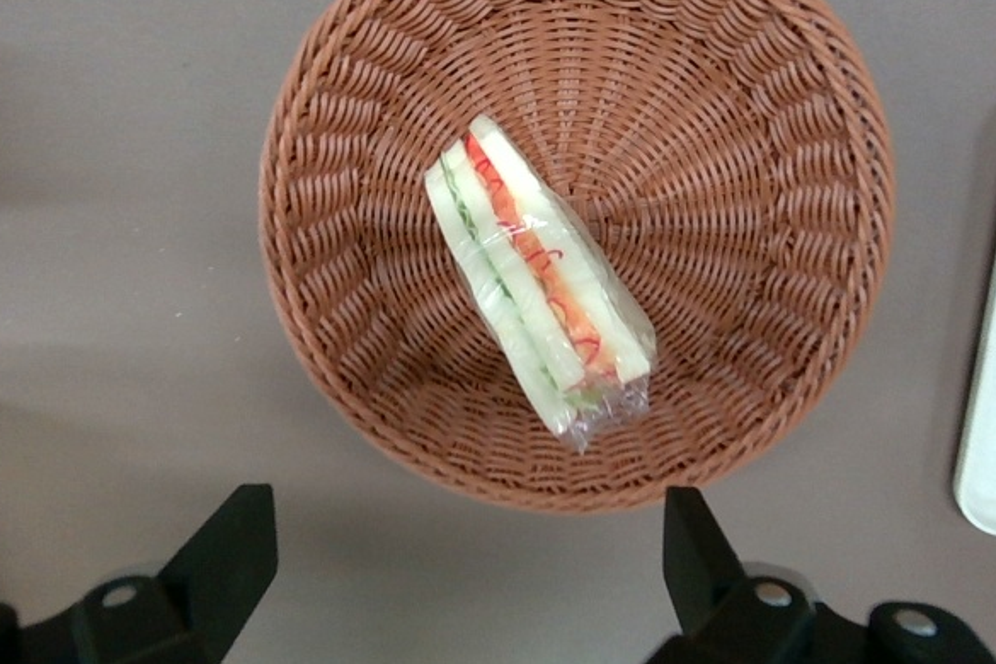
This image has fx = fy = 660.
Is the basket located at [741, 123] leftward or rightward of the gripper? Right, I think.
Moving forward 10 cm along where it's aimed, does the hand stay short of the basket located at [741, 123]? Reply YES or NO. YES
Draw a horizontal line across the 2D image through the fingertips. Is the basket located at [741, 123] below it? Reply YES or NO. NO.
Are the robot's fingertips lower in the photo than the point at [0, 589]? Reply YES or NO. NO.
